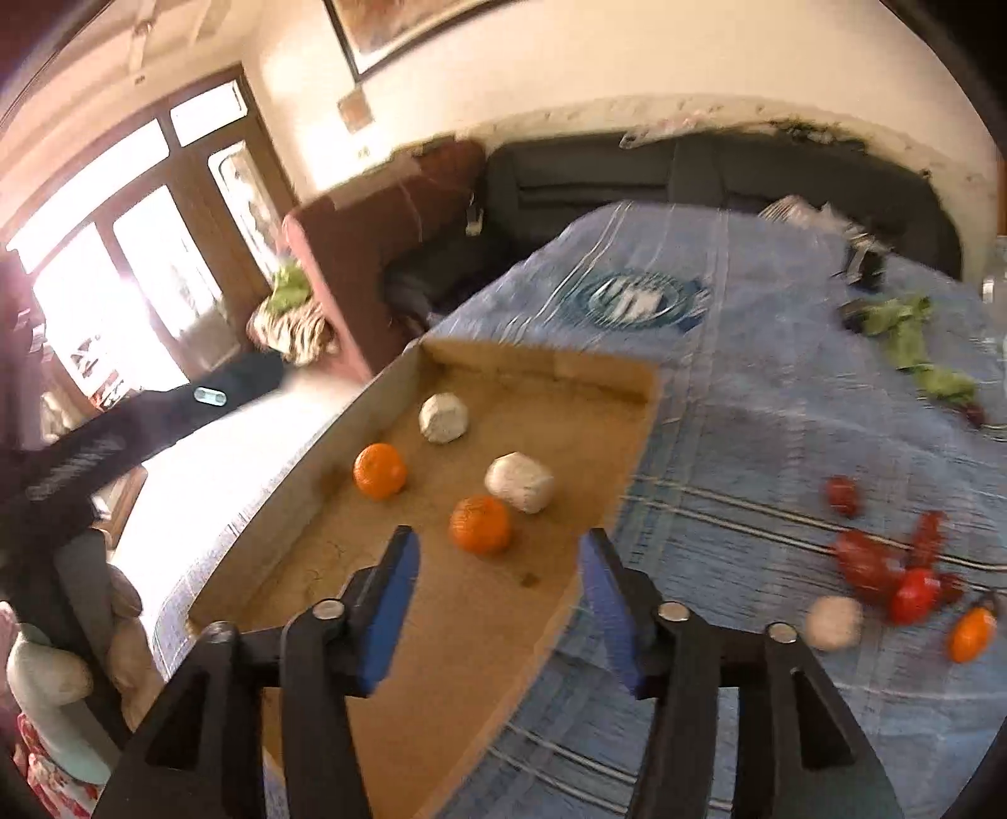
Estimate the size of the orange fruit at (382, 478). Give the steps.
Physical span ≈ 3.4 cm
Edge pixels: (366, 448), (392, 495)
Span in the image = sqrt((392 - 366)^2 + (495 - 448)^2) = 54 px
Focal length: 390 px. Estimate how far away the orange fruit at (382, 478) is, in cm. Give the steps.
Distance = focal length * physical span / span in the image = 390 * 3.4 / 54 = 24.6 cm
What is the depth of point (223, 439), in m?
1.96
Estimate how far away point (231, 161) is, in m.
1.95
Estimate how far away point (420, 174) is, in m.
1.29
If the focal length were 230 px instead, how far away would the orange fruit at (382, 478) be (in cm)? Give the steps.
Distance = focal length * physical span / span in the image = 230 * 3.4 / 54 = 14.5 cm
